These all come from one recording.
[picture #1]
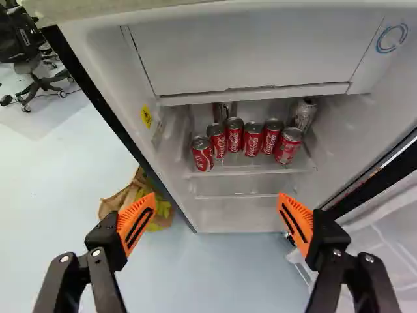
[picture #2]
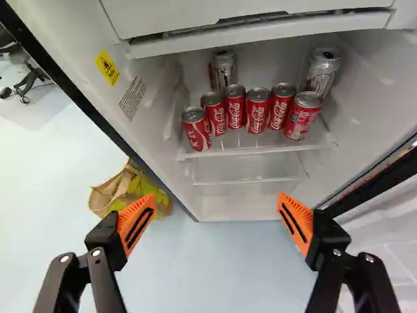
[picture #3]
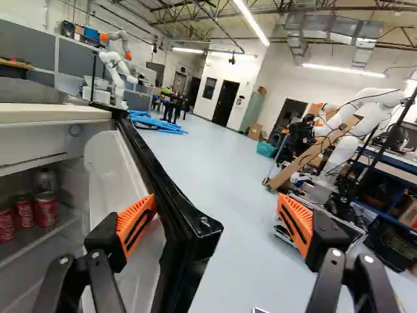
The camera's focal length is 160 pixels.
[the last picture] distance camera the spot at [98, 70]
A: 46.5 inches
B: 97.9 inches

B: 97.9 inches

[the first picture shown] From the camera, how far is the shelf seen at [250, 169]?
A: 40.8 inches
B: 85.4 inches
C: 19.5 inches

C: 19.5 inches

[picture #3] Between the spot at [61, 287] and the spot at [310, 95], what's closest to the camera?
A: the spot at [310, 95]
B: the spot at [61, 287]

B: the spot at [61, 287]

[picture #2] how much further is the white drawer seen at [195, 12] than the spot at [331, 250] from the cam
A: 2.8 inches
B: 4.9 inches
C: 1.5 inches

A: 2.8 inches

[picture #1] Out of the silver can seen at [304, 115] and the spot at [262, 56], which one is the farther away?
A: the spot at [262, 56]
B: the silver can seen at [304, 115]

B: the silver can seen at [304, 115]

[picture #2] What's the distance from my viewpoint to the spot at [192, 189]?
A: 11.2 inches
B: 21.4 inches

B: 21.4 inches

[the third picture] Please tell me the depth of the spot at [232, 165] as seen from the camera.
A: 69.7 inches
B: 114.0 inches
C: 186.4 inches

B: 114.0 inches

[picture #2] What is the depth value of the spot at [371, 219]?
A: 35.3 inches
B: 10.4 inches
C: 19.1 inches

B: 10.4 inches

